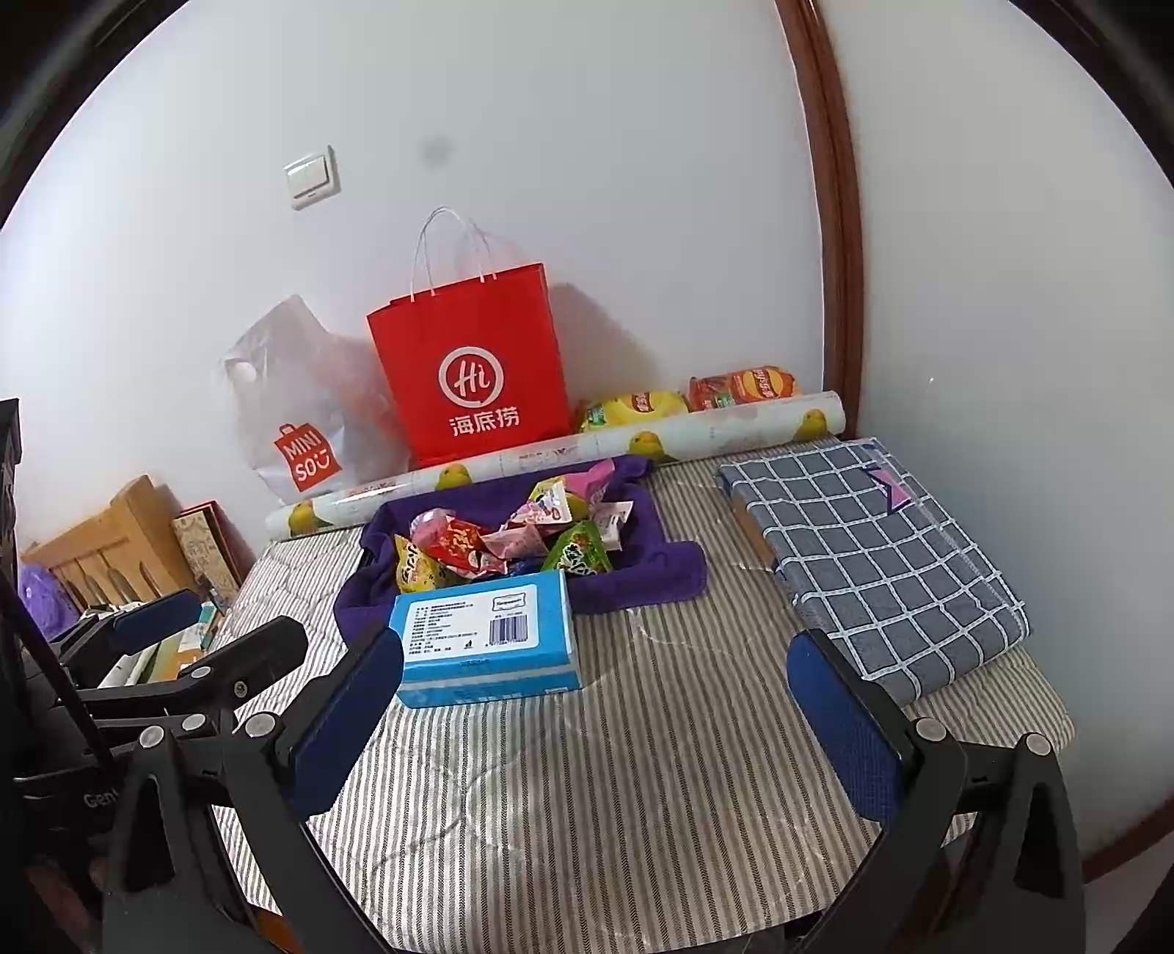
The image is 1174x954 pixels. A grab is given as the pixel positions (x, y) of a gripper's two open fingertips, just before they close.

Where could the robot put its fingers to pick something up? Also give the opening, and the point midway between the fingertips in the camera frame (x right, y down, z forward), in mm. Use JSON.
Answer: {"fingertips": [[543, 527], [573, 488]], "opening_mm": 67, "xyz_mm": [-37, 7, 442]}

